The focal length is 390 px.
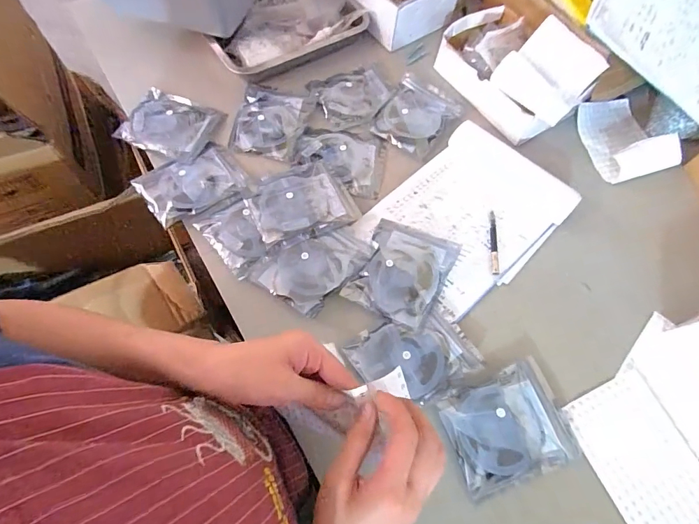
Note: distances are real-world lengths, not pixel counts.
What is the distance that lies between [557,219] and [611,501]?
38.0 cm

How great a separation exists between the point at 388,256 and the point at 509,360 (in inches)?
8.42

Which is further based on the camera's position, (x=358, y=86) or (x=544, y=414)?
(x=358, y=86)

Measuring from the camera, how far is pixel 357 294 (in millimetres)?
550

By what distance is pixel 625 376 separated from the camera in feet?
1.732

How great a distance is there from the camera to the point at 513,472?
46.1 cm

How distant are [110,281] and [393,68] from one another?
2.075 ft

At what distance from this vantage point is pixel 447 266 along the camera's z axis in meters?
0.571

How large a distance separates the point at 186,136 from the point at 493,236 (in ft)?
1.726

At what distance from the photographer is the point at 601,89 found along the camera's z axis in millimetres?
703

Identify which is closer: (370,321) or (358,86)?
(370,321)

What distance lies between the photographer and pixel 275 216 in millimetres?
588

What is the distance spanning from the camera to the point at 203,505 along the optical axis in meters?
0.230

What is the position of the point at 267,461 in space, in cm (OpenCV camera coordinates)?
(-6.6, 16.0, 31.5)

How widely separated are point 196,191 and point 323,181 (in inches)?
7.84

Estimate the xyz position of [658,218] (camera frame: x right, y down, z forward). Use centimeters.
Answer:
(49.7, -7.0, 62.9)

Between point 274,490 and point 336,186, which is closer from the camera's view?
point 274,490

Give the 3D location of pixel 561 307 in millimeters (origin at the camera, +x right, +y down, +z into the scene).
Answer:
(309, 66, 571)

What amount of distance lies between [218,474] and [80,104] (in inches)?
45.29

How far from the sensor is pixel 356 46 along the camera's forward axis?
30.39 inches

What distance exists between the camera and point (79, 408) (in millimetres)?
226

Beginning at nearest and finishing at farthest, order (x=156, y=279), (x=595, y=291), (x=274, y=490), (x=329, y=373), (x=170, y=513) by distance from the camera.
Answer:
1. (x=170, y=513)
2. (x=274, y=490)
3. (x=329, y=373)
4. (x=595, y=291)
5. (x=156, y=279)

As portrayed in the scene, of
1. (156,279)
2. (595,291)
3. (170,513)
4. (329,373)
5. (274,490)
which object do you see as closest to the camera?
(170,513)
